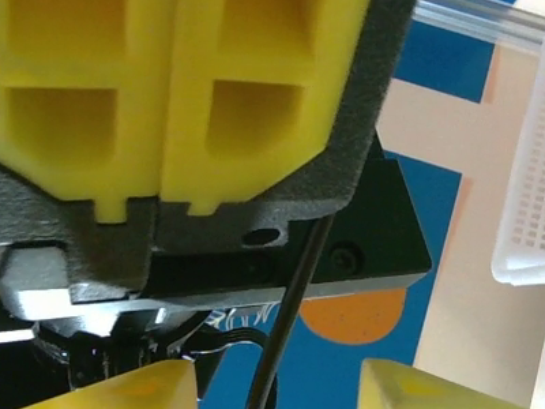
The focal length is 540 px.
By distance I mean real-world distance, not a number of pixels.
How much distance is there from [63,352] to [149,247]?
0.068 metres

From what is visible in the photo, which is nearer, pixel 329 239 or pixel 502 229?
pixel 329 239

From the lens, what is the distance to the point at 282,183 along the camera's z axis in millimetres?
64

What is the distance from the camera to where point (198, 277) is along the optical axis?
8.0 cm

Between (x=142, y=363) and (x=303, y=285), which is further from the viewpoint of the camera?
(x=142, y=363)

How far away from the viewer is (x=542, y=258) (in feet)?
1.851

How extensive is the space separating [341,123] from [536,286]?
735 mm

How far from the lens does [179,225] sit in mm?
67

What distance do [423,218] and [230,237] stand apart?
0.683 m

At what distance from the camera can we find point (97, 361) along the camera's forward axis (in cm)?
11.8

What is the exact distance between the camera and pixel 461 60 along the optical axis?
2.534ft

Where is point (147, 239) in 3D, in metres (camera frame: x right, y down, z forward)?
(-0.015, 0.004, 0.065)

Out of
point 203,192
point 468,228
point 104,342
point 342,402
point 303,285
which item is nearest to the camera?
point 203,192

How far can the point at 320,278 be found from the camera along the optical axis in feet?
0.289

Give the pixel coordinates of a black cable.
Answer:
(288, 319)

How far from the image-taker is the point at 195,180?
0.196ft

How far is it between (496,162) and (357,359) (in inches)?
12.98

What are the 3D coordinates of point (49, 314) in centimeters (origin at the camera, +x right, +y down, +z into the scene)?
(-3.1, 1.5, 7.5)
